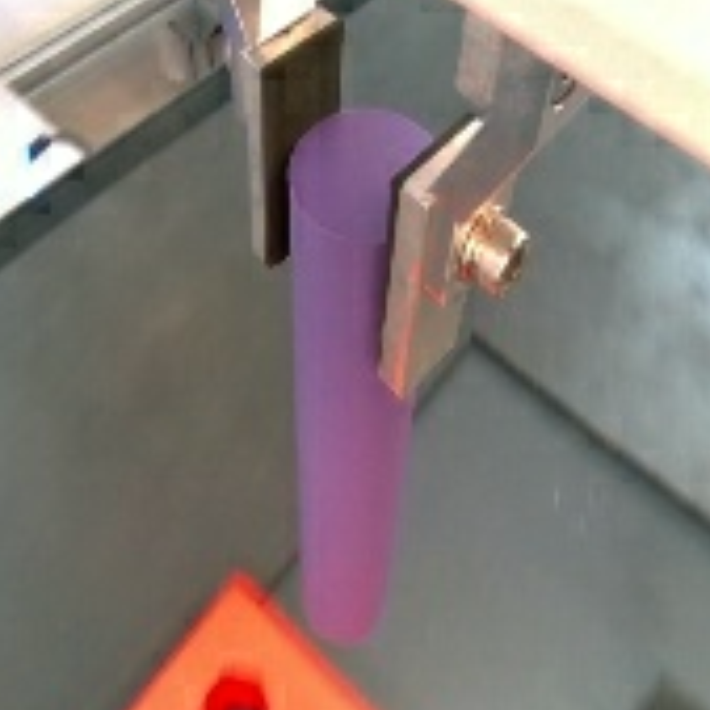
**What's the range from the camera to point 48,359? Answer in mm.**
342

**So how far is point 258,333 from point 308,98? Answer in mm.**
284

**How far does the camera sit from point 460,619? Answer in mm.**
423

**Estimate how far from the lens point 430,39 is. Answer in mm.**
529

